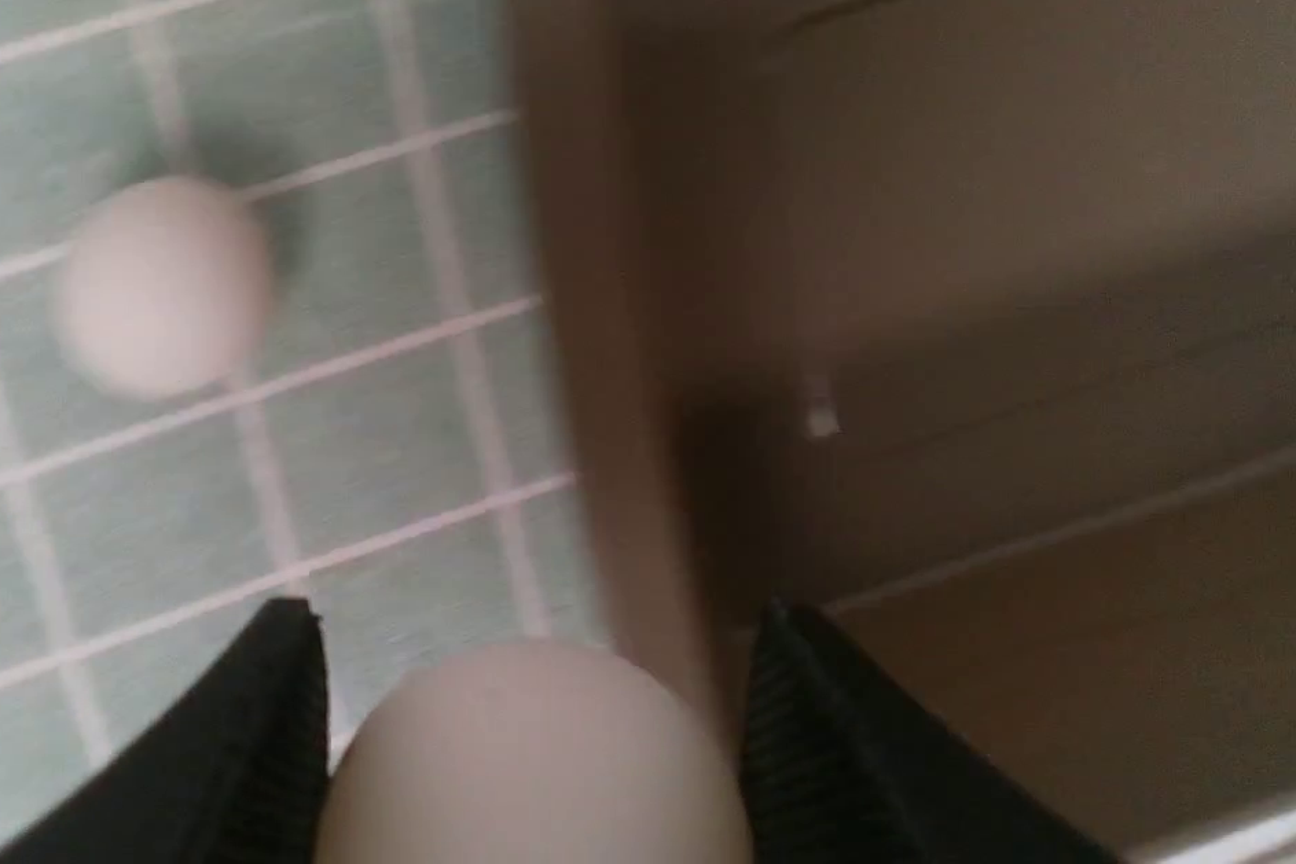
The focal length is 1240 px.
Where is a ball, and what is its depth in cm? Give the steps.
Location: (161, 285)
Edge pixels: (162, 179), (162, 397)
Apparent size = 397 - 179 = 218 px
True size ~ 4.1 cm
Depth = focal length * true size / apparent size = 1240 * 4.1 / 218 = 23.3 cm
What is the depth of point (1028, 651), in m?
0.267
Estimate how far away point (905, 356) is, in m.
0.285
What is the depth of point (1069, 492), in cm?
29.6
